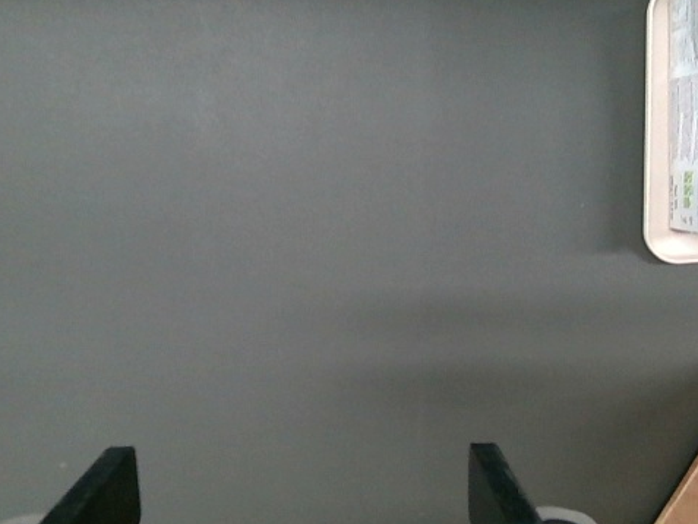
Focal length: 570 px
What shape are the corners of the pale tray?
Rounded
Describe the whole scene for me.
A mostly bare, dark grey surface fills the view, with two black gripper fingers poking in along the bottom. At the upper right, part of a pale tray holds a printed packet with some green on it. A brown-orange edge of something shows in the lower right corner.
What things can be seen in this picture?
Grey surface, pale tray, printed packet, black gripper fingers, brown-orange edge
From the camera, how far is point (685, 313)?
The camera is 57.4 cm from point (685, 313).
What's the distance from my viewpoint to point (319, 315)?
I'd estimate 57.3 cm.
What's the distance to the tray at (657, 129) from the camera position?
About 54.3 cm.
